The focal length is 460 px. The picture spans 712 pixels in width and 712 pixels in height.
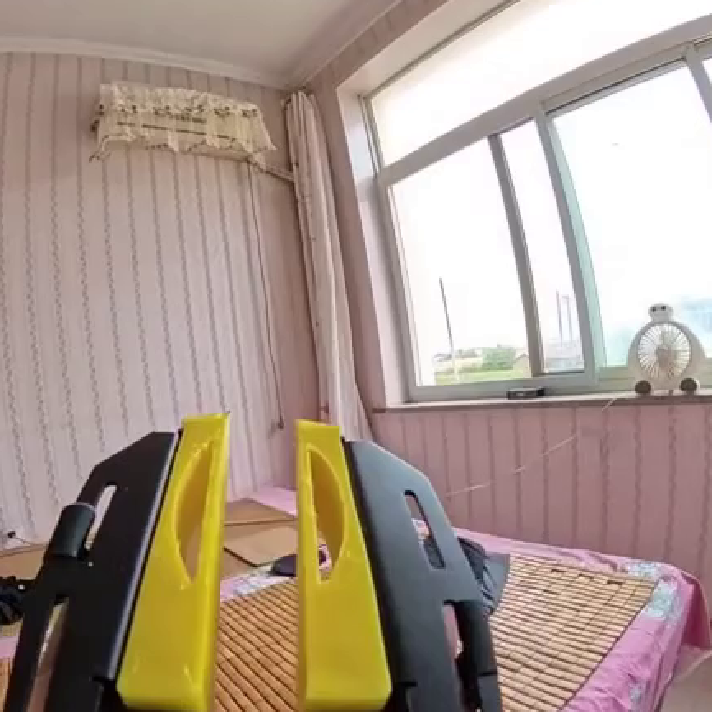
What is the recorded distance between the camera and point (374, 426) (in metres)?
2.413

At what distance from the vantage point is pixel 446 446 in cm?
208.9

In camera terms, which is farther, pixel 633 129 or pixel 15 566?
pixel 633 129

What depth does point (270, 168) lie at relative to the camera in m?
2.520

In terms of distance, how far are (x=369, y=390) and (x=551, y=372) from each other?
0.927m

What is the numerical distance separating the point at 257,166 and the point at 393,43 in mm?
995

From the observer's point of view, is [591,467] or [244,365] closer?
[591,467]

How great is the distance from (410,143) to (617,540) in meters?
2.131

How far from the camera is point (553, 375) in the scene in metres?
1.906

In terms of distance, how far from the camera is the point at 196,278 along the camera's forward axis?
2181 mm

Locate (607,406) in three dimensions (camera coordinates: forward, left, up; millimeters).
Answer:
(1562, -908, -157)

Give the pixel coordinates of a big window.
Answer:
(607, 217)

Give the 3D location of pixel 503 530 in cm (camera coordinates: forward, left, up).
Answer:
(186.6, -65.3, -71.6)

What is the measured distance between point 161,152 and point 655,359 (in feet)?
7.706

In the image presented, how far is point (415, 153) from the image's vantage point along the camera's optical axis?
2.418 m

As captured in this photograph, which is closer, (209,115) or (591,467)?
(591,467)

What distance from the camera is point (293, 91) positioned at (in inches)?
104.60

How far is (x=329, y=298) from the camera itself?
7.900 ft
